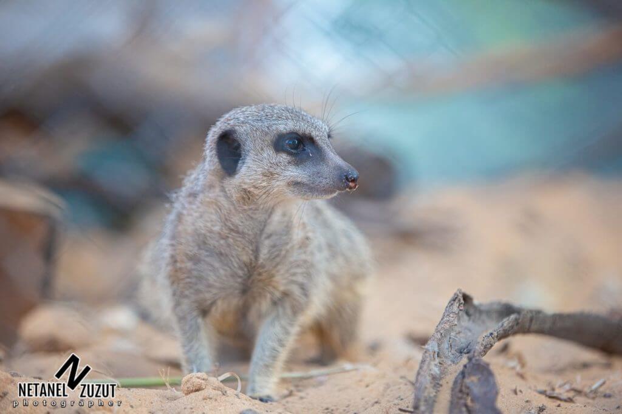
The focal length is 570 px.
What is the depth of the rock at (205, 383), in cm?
187.9
